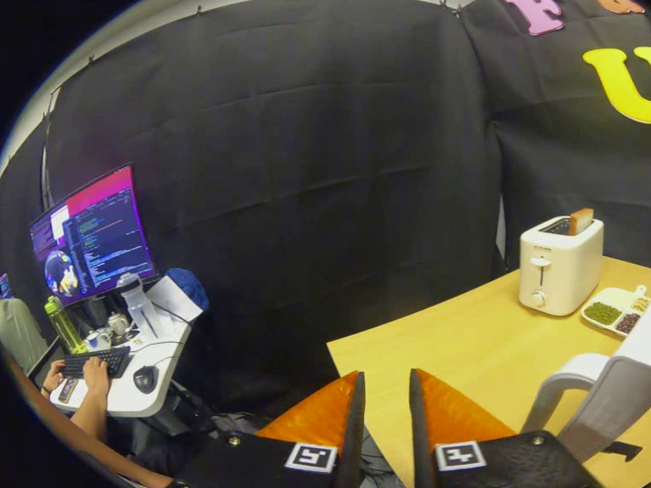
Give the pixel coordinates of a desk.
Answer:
(127, 373)

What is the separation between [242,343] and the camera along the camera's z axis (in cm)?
90.1

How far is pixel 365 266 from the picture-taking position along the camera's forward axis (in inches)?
34.44

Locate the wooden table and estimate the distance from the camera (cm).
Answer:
(468,348), 38.2 cm

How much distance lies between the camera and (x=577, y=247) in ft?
1.006

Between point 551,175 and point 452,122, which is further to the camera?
point 452,122

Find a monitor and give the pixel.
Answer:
(91, 233)

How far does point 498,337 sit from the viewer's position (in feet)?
1.241

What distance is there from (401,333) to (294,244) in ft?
1.498

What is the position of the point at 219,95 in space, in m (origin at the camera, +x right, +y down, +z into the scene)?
(-0.356, -0.516, 0.691)

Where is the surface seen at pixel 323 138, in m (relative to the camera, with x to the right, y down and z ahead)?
(-0.019, -0.353, 0.766)

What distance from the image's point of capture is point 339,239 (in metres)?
0.846

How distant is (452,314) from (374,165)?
0.540 meters

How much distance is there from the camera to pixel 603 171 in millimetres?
448

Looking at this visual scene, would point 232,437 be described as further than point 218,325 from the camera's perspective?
No

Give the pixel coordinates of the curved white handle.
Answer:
(559, 386)

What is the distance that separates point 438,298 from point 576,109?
89.8cm

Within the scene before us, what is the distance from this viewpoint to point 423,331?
1.583 feet

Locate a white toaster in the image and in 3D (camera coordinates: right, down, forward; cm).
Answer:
(559, 265), at (37.4, 3.3, 33.2)

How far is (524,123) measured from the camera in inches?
26.68

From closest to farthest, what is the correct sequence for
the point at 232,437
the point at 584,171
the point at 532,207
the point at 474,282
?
the point at 232,437 → the point at 584,171 → the point at 532,207 → the point at 474,282

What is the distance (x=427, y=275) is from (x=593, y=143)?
755mm
